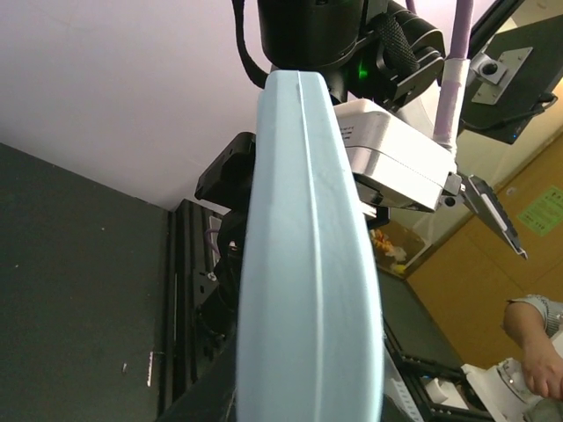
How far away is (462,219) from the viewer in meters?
3.631

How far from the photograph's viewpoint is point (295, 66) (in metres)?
0.193

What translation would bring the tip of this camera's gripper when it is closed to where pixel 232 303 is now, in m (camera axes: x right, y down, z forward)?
(-0.066, 0.085, 0.358)

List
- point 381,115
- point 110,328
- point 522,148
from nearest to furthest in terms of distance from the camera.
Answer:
point 381,115
point 110,328
point 522,148

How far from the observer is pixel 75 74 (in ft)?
1.815

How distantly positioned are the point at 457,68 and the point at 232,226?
0.443 ft

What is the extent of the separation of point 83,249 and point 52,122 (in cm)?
26.0

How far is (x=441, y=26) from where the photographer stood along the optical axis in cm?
64.8

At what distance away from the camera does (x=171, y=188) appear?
0.711 meters

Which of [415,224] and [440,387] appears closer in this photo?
[440,387]

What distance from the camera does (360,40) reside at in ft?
0.707

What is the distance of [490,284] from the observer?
10.325ft

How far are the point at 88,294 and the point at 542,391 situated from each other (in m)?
0.907

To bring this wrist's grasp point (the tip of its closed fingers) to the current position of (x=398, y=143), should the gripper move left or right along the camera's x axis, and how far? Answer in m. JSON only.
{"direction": "right", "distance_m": 0.040}

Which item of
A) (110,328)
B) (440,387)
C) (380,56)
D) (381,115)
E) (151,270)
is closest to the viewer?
(381,115)

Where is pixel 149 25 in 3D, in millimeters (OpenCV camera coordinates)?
(-209, -298, 541)

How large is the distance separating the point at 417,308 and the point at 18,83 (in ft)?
11.545

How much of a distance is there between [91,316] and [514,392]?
932mm

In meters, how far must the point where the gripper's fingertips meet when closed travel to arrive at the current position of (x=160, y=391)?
0.044

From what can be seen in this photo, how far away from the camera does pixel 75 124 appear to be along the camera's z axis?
23.41 inches

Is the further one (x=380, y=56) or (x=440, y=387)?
(x=440, y=387)

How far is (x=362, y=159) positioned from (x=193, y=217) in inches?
24.13

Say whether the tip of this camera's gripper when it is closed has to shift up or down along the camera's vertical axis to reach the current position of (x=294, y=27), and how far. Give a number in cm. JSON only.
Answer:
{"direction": "up", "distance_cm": 12.7}

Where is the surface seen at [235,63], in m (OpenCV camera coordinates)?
(-0.083, -0.264, 0.606)

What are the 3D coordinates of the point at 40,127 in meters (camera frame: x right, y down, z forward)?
(-0.412, -0.146, 0.584)

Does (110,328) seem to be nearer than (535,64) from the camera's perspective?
Yes

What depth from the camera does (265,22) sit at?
0.178m
